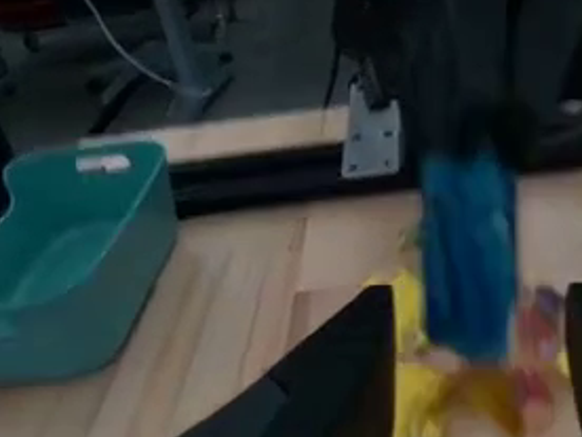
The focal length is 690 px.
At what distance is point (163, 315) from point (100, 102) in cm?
265.9

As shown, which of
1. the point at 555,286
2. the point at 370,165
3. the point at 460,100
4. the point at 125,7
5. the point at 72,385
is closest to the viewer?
the point at 460,100

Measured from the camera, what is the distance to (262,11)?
371.5 centimetres

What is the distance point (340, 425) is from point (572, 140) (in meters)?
0.549

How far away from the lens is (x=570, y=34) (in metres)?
0.098

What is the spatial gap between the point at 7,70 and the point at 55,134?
98.1cm

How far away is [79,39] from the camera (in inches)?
148.87

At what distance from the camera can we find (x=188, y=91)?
9.657 ft

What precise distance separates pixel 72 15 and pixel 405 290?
299.0cm

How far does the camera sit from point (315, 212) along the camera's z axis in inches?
23.53

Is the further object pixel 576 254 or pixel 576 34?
pixel 576 254

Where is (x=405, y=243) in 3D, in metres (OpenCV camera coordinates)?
(0.090, 0.020, 0.529)

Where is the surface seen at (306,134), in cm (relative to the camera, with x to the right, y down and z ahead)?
(1.8, -8.6, 69.9)

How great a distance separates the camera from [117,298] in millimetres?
488

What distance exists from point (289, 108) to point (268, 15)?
120.7cm

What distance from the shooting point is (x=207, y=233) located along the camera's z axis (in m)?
0.607

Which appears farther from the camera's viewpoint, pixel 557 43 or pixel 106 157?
pixel 106 157

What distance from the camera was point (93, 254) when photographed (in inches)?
24.05

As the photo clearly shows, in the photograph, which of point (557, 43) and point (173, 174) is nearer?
point (557, 43)

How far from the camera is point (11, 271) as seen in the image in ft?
1.922

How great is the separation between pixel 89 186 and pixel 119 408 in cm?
23.5

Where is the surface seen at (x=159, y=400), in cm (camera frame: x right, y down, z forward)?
(-8.1, 11.5, 45.8)

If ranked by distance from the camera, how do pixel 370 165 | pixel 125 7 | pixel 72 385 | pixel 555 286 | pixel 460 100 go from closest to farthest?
pixel 460 100 < pixel 555 286 < pixel 72 385 < pixel 370 165 < pixel 125 7
